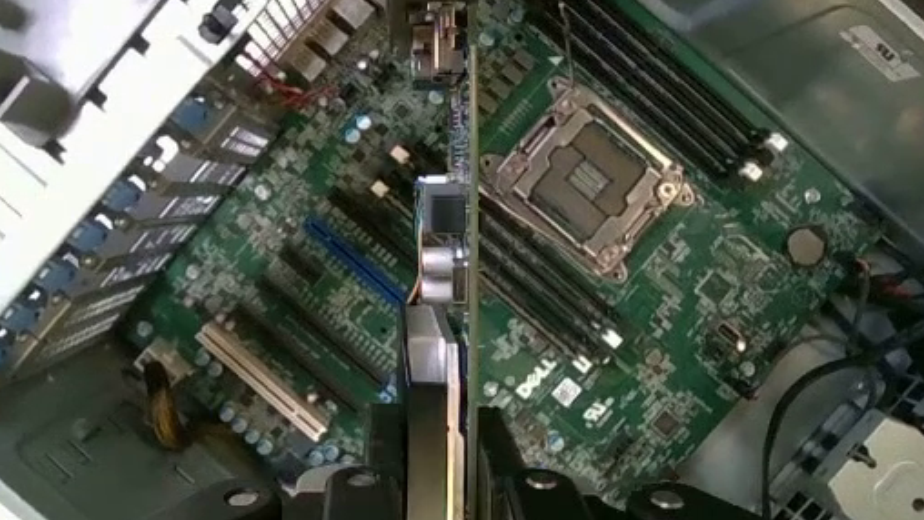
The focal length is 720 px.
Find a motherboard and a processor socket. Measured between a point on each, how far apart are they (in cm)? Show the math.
Motherboard: at (664, 237), depth: about 38.8 cm
Processor socket: at (584, 177), depth: about 38.6 cm
Gap in the image plane: about 5.5 cm
Depth gap = 38.8 - 38.6 = 0.2 cm
Total distance = sqrt(gap in the image plane^2 + depth gap^2) = sqrt(5.5^2 + 0.2^2) = 5.5 cm
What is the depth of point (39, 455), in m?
0.274
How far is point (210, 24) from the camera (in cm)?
23.6
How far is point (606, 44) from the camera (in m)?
0.385
